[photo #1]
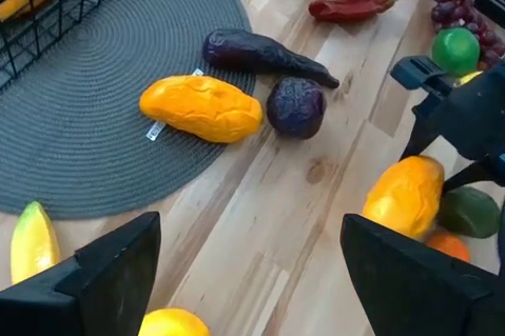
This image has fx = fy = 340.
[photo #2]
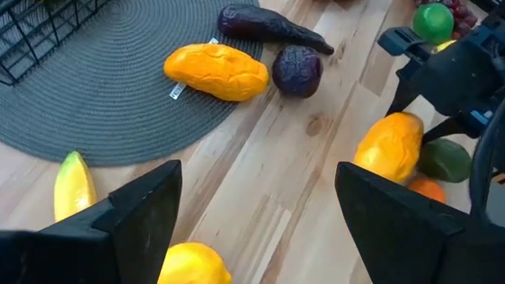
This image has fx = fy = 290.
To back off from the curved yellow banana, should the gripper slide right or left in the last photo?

Right

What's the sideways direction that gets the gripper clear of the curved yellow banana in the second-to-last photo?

Right

